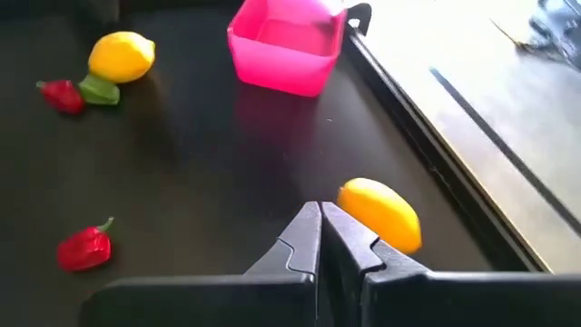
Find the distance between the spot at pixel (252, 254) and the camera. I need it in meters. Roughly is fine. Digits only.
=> 0.26
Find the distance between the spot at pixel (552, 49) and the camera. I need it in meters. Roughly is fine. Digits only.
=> 2.28
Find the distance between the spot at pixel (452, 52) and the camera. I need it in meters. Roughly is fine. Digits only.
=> 2.08
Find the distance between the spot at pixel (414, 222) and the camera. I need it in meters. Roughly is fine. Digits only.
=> 0.25
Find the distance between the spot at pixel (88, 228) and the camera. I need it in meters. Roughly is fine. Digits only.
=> 0.25
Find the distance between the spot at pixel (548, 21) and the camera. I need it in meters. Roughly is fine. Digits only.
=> 2.54
